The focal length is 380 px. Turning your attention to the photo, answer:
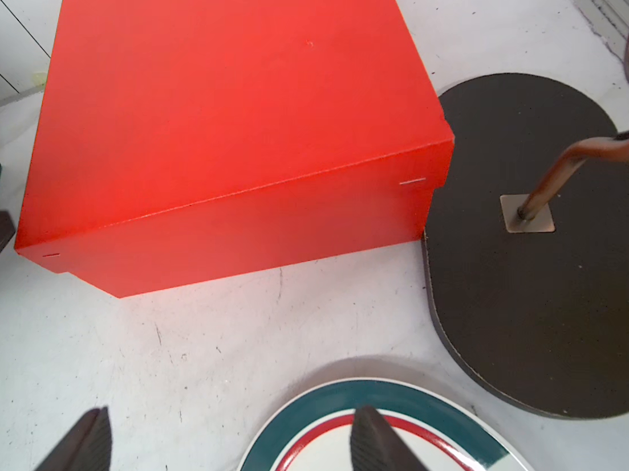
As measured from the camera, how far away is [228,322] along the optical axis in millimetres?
294

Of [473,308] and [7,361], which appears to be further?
[7,361]

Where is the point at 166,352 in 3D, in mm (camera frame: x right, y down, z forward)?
(-117, 86, 288)

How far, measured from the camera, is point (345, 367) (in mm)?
275

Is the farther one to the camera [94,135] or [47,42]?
[47,42]

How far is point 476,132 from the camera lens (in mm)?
312

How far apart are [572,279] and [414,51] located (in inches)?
6.23

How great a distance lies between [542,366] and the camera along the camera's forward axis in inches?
9.90

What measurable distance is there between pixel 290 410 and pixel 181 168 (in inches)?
6.21

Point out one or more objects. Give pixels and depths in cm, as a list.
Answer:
- plate (318, 392): 25.5 cm

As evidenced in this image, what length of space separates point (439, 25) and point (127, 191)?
32.8 centimetres

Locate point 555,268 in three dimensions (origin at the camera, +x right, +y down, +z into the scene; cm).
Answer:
(14.0, 1.7, 27.1)

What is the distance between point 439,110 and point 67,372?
32.3cm

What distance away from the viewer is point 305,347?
28.2 cm

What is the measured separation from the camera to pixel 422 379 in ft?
0.884

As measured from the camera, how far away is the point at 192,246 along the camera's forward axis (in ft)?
0.804

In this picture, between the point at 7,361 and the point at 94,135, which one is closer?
the point at 94,135

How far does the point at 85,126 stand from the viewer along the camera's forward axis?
0.231 m
